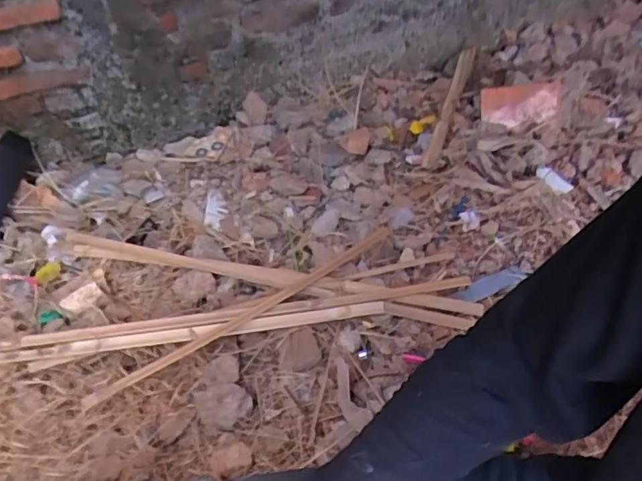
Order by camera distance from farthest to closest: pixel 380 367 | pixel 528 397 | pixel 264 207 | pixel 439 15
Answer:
pixel 439 15, pixel 264 207, pixel 380 367, pixel 528 397

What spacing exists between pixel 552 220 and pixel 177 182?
85.3 cm

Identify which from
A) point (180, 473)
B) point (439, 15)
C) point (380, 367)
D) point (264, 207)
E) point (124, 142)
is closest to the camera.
point (180, 473)

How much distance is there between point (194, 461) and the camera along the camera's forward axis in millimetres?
773

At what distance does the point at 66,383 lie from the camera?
85.2 centimetres

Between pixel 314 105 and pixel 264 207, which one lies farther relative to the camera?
pixel 314 105

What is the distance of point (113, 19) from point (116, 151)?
0.309 m

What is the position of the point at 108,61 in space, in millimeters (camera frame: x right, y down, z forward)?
(-494, -416, 1210)

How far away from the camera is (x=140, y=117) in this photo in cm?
128.9

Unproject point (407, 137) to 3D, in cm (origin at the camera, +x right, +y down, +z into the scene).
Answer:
(21.7, -26.0, 131.2)

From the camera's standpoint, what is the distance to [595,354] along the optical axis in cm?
35.5

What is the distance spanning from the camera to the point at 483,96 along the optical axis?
132.3 centimetres

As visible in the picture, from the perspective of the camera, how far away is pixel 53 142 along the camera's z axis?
1.249m

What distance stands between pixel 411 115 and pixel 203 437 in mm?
955

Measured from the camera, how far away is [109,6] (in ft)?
3.876

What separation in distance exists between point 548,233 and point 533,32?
900mm

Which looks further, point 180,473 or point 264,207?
point 264,207

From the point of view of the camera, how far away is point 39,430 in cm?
79.5

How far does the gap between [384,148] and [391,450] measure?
961mm

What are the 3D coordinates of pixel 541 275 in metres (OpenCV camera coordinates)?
(0.175, 0.028, 0.414)

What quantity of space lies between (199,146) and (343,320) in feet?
2.075

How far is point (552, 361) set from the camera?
0.376 metres
